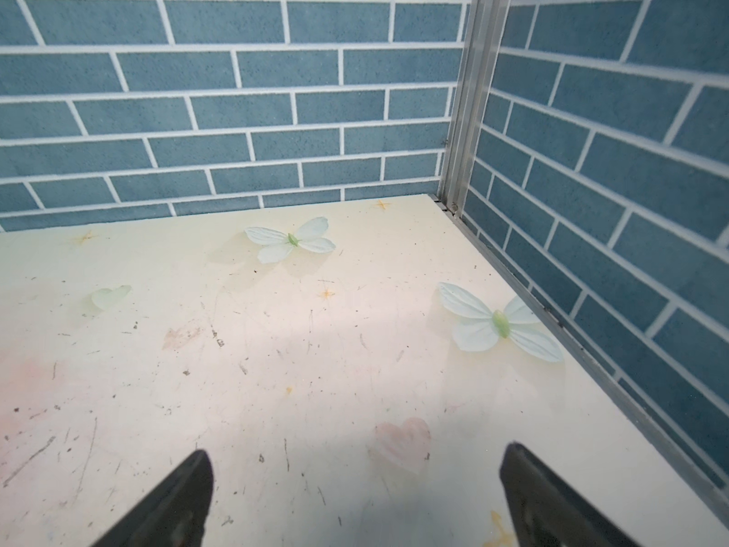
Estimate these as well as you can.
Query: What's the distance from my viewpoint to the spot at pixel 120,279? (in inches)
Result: 12.1
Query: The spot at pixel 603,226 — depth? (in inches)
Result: 11.3
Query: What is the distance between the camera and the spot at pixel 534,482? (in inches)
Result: 3.0
